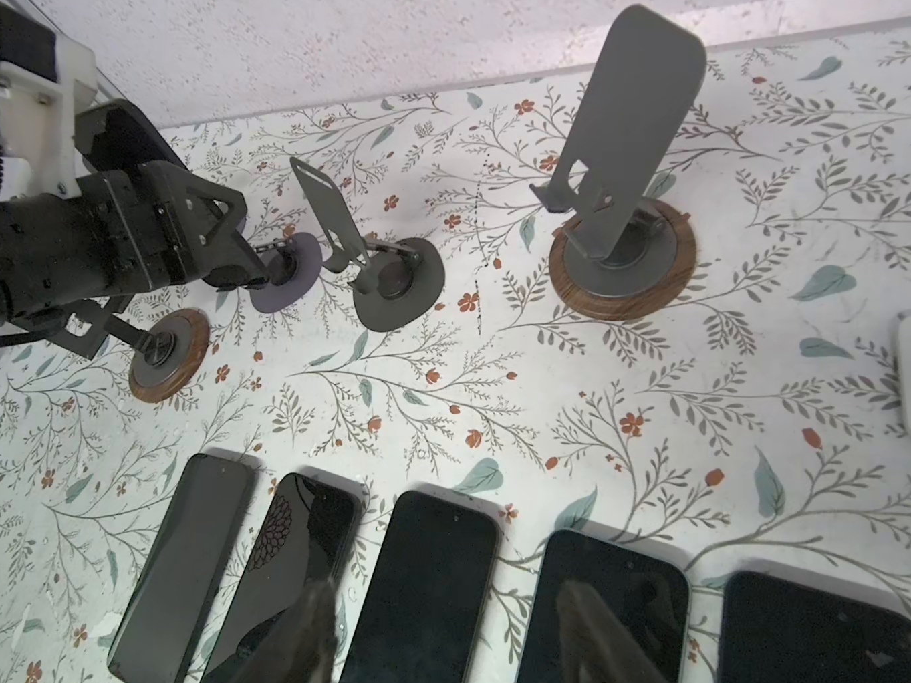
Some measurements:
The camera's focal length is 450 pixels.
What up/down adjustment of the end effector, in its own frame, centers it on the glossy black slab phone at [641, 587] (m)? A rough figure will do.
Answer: 0.11 down
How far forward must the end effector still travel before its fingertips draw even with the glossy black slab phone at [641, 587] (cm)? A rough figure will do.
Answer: 9
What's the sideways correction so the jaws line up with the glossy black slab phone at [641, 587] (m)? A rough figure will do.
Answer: 0.10 right
